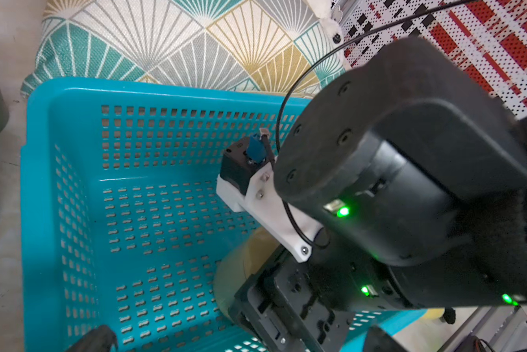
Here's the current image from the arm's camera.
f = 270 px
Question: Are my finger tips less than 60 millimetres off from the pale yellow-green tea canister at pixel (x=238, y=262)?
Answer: Nope

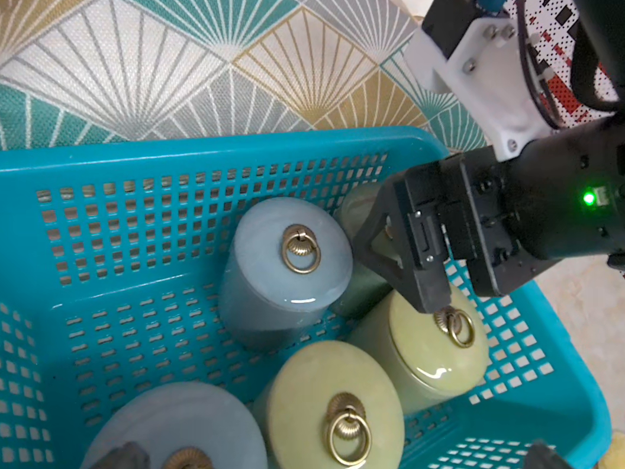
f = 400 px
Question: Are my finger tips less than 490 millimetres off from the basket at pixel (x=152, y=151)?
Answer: Yep

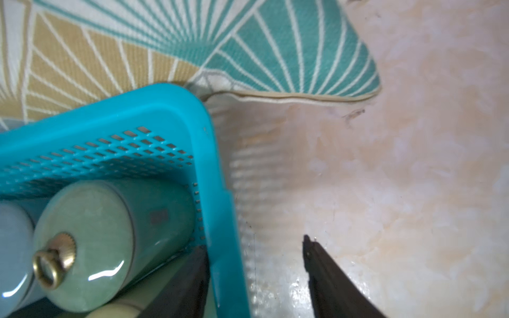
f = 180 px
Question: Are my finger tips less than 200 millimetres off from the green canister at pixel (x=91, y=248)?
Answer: Yep

